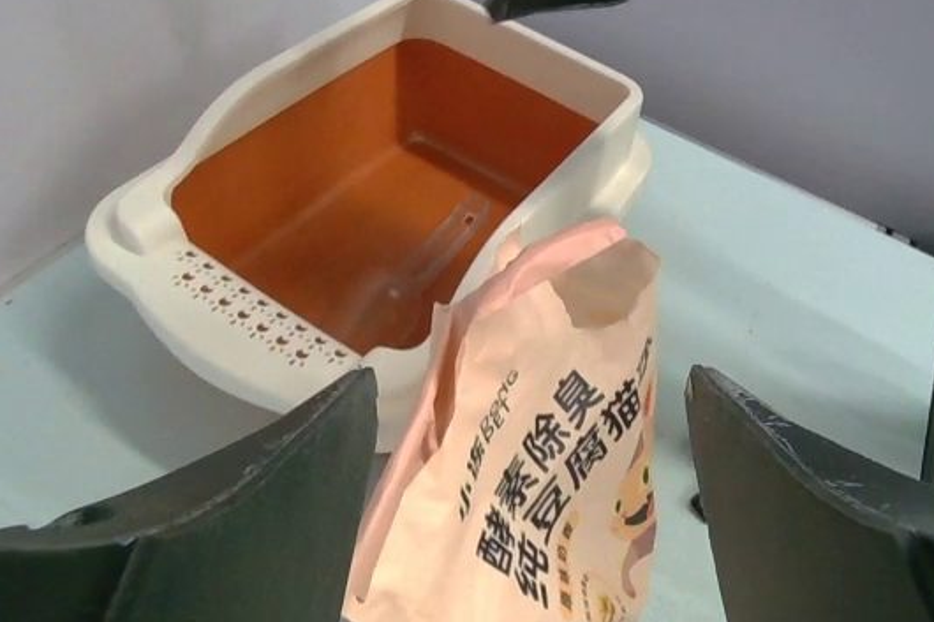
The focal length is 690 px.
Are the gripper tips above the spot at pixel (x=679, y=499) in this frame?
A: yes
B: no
A
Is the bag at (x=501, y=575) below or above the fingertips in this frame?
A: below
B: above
A
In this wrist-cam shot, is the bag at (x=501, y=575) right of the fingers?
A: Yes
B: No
B
